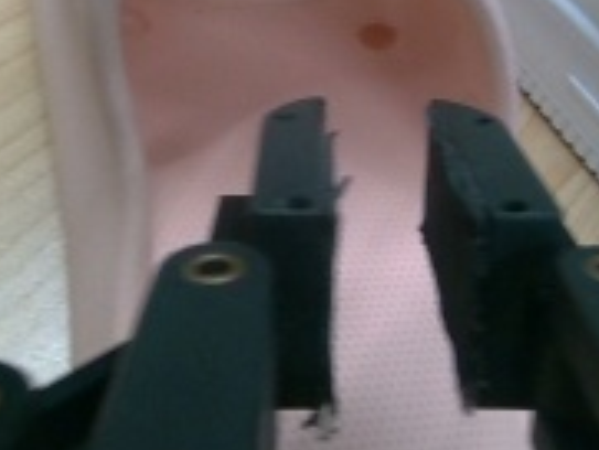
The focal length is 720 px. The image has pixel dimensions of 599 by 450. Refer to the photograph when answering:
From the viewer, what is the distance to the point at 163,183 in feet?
0.577

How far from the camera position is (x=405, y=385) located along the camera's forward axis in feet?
0.541

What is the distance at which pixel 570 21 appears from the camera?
18.9cm

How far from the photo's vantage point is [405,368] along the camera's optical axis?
167mm

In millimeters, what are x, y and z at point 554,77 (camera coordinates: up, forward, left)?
(43, 205, -75)

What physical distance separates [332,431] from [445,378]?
3.0 cm

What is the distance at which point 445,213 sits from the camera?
95mm

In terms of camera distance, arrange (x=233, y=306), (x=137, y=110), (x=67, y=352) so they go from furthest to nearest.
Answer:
(x=137, y=110)
(x=67, y=352)
(x=233, y=306)

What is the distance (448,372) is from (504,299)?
89 millimetres

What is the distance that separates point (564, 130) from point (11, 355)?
161mm

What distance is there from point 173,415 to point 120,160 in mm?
79

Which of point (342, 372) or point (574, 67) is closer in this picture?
point (342, 372)

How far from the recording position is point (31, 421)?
0.063m

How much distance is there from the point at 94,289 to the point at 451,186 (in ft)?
0.279

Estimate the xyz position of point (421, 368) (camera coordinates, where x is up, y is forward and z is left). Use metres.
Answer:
(-0.033, 0.167, -0.028)

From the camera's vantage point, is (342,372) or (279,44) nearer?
(342,372)

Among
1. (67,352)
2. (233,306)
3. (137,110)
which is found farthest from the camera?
(137,110)

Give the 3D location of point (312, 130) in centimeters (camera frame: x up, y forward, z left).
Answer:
(1.3, 10.1, -0.2)

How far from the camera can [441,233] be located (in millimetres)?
98

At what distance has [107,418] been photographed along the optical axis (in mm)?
59

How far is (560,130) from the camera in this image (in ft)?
0.700

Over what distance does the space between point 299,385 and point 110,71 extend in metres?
0.061

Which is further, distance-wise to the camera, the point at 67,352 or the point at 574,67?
the point at 574,67
